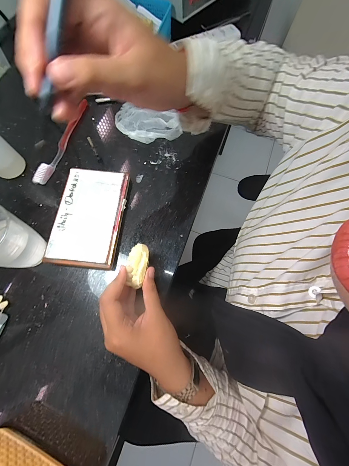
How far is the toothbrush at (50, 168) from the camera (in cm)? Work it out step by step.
Edges: (87, 104), (34, 183)
Real size across the line of sight ≈ 16.7 cm
Size in pixels = √((87 − 34)² + (183 − 104)²) = 95 px
Focal length ≈ 200 px
Distance from the camera = focal length × real size ÷ size in pixels = 200 × 16.7 ÷ 95 = 35.2 cm
